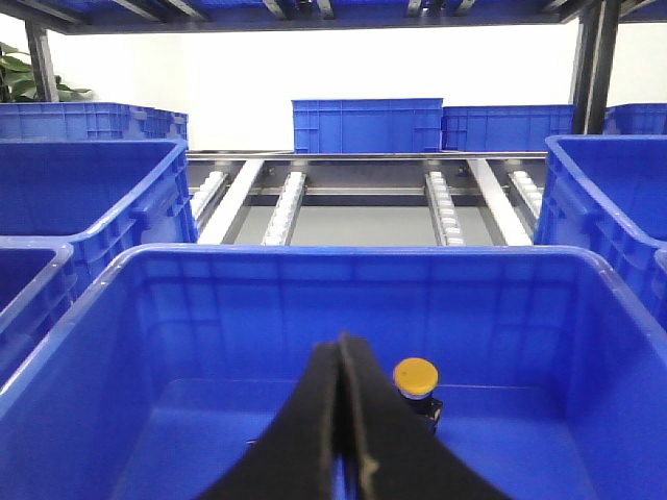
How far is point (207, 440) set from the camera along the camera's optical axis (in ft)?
1.580

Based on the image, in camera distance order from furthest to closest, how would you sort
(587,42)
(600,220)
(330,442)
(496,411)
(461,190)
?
(587,42) → (461,190) → (600,220) → (496,411) → (330,442)

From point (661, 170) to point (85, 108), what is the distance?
143.5 centimetres

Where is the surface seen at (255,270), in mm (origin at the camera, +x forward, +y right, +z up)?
(477, -69, -30)

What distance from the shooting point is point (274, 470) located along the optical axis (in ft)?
0.223

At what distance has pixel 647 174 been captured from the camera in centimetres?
74.9

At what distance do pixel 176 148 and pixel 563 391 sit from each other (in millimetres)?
578

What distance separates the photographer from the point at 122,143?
77.5 centimetres

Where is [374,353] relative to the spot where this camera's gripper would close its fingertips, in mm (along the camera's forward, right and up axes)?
(397, 41, -84)

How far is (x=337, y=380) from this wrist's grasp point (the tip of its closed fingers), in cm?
2.3

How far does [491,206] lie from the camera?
904mm

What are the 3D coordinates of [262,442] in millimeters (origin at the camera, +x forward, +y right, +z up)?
(76, -10, -30)

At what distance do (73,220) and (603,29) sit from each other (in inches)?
65.02

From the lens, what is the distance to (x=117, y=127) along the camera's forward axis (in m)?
1.527

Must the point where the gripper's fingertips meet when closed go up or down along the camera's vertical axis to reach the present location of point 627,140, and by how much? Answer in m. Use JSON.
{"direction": "up", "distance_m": 0.171}

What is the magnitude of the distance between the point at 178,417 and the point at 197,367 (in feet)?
0.174

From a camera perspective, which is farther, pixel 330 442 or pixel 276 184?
pixel 276 184

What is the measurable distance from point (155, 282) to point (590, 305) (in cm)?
39.0

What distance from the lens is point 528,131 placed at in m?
1.759

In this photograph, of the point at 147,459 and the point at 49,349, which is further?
the point at 147,459

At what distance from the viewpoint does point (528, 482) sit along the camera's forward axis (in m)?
0.433

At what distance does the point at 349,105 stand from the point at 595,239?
3.257 ft

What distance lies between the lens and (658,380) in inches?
13.27

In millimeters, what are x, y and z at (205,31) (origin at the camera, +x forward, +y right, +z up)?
(2000, -482, 799)

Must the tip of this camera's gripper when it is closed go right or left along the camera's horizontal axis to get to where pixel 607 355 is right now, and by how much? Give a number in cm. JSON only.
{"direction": "right", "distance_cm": 21.4}

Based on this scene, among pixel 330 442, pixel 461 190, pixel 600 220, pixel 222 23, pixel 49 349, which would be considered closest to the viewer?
pixel 330 442

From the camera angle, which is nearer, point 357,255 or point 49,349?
point 49,349
